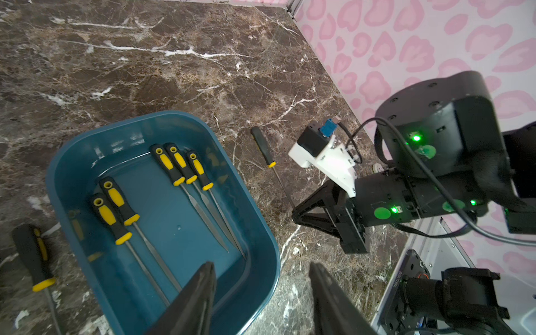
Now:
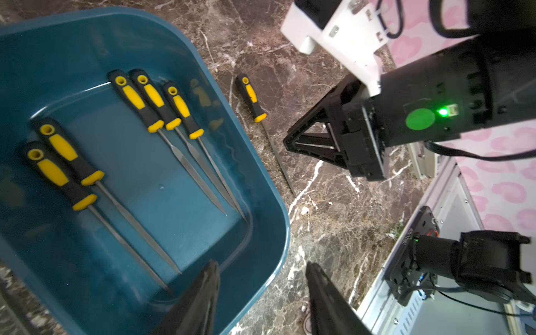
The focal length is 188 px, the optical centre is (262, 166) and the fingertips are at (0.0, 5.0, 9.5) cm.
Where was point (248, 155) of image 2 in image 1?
[247, 202]
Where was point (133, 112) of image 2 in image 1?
[164, 172]
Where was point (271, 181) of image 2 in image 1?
[265, 223]
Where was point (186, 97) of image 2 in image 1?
[201, 160]
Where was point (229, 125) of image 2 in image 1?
[232, 179]
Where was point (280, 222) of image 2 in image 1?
[273, 257]
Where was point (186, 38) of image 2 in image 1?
[204, 123]
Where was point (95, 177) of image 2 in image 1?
[133, 219]
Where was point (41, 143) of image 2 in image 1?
[102, 194]
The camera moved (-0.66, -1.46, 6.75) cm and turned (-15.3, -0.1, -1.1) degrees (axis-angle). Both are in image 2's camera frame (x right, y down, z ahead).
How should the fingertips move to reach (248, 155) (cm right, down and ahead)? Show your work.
Same point in image 1: (247, 202)
Lens distortion: small
With the camera's turn undone = (247, 202) rotated by (15.3, 0.1, 1.1) degrees = (247, 151)
Disparity in y = 151 - 155 = -4 px, too small to triangulate
Estimated depth ≈ 18.4 cm
Right of the camera = (x - centre x) · depth / focal length = (248 - 262) · 18.4 / 188 = -1.4 cm
Down from the camera = (y - centre y) · depth / focal length = (155 - 166) · 18.4 / 188 = -1.1 cm
From the fingertips = (right, down, depth) - fingertips = (-1.4, -1.1, 18.4) - (0.0, 5.0, 9.5) = (-1.4, -6.1, 8.9) cm
Would closing now pinch that exact spot? no
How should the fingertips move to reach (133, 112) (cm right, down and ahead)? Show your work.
Same point in image 1: (164, 172)
Lens distortion: small
With the camera's turn undone = (164, 172) rotated by (15.3, 0.1, 1.1) degrees = (162, 119)
Disparity in x = 162 - 133 = 29 px
Pixels from centre = 162 - 262 = -100 px
Depth = (focal length · move right - pixels from centre · move ahead) / disparity = (188 · (-0.66) - (-100) · 6.75) / 29 = (-124.08 - (-675)) / 29 = 550.92 / 29 = 19.0 cm
Right of the camera ≈ -13.0 cm
Down from the camera ≈ -5.1 cm
From the fingertips = (right, down, depth) - fingertips = (-13.0, -5.1, 19.0) - (0.0, 5.0, 9.5) = (-13.0, -10.1, 9.5) cm
Would closing now pinch that exact spot? no
